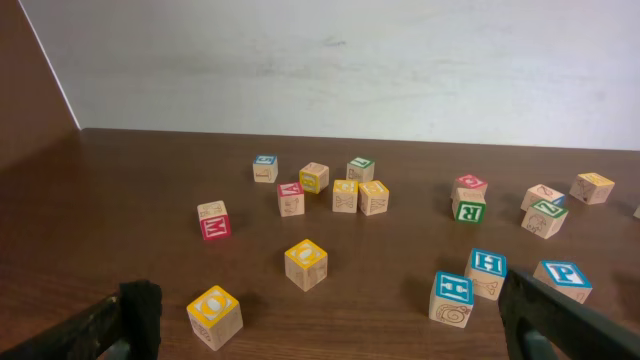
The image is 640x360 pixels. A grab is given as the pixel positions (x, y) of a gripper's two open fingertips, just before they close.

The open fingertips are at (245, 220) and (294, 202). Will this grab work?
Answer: No

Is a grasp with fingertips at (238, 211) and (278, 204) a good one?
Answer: No

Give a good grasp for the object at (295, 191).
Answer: [[271, 207], [310, 202]]

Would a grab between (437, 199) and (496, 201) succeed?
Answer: Yes

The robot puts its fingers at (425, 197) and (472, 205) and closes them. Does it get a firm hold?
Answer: No

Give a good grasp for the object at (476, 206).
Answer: [[443, 199], [492, 207]]

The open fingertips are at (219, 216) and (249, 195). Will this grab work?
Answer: No

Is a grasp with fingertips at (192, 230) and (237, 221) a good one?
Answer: Yes

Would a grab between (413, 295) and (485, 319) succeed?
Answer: Yes

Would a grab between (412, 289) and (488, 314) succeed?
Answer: Yes

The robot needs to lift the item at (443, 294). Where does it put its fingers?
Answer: [[417, 296], [480, 314]]

